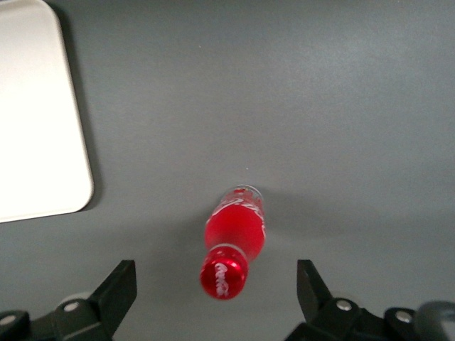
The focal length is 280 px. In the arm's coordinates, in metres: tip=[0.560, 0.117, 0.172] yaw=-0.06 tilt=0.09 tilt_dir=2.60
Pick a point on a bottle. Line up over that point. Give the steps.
Bottle: at (234, 236)
Spot straight below the gripper: (213, 264)
Gap right in the picture ~ 0.011 m
Gap up in the picture ~ 0.008 m
Picture right, in the arm's axes = (cos(yaw), sin(yaw)) = (cos(-0.06), sin(-0.06)) = (0.998, -0.060)
Picture up, in the arm's axes = (-sin(yaw), cos(yaw)) = (0.060, 0.998)
Move = gap right * picture right + gap up * picture up = 0.011 * (0.998, -0.060) + 0.008 * (0.060, 0.998) = (0.011, 0.007) m
Target = tip + move = (0.560, 0.117) + (0.011, 0.007) = (0.571, 0.124) m
Distance to move = sqrt(0.011**2 + 0.007**2) = 0.013 m
Lined up before the move (within 0.02 m)? 0.013 < 0.02, so yes
